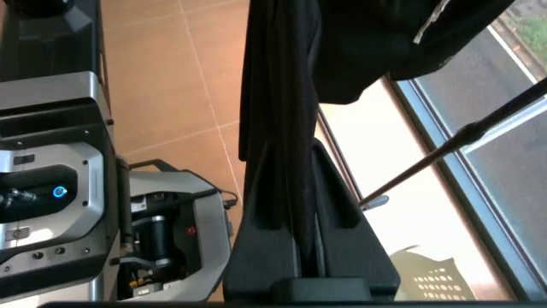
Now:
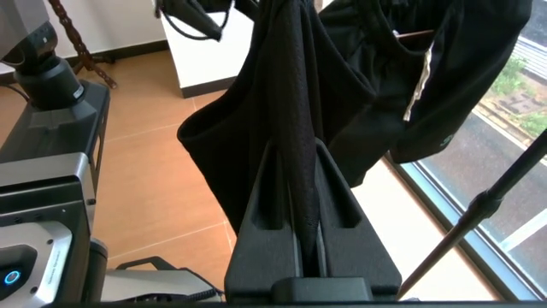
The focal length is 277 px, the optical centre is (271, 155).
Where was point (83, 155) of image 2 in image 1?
[91, 74]
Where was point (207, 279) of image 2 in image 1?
[207, 179]
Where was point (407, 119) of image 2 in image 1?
[417, 41]
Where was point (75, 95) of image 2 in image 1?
[64, 0]
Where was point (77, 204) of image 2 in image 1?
[98, 125]
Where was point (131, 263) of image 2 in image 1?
[135, 165]
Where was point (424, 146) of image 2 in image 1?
[424, 66]
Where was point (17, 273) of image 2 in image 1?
[63, 188]
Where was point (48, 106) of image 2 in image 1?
[35, 13]
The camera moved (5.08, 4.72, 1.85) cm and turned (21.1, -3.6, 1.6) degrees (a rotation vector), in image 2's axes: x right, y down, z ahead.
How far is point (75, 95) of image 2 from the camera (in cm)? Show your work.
In image 1: (64, 0)
Lens distortion: small
With the camera's turn undone = (64, 0) rotated by (-21.1, 3.6, -1.6) degrees = (109, 123)
Parallax in x = 109 - 75 = 34 px
Pixels from centre = 109 - 271 = -162 px
Depth = (focal length * move right - pixels from centre * move ahead) / parallax = (277 * 5.08 - (-162) * 1.85) / 34 = (1407.16 - (-299.7)) / 34 = 1706.86 / 34 = 50.2 cm
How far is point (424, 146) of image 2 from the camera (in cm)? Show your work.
In image 1: (424, 66)
Lens distortion: small
With the camera's turn undone = (424, 66) rotated by (-21.1, 3.6, -1.6) degrees = (438, 165)
Parallax in y = 165 - 146 = 19 px
Pixels from centre = 165 - 155 = 10 px
Depth = (focal length * move down - pixels from centre * move ahead) / parallax = (277 * 4.72 - 10 * 1.85) / 19 = (1307.44 - 18.5) / 19 = 1288.94 / 19 = 67.8 cm
